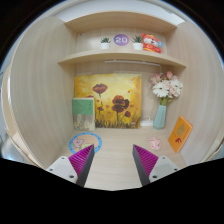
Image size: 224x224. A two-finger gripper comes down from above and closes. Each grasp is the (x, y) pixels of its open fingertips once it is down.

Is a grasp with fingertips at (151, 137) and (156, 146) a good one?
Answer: No

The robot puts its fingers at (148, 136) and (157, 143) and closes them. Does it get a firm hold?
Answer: No

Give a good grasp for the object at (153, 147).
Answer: [[150, 148], [162, 146]]

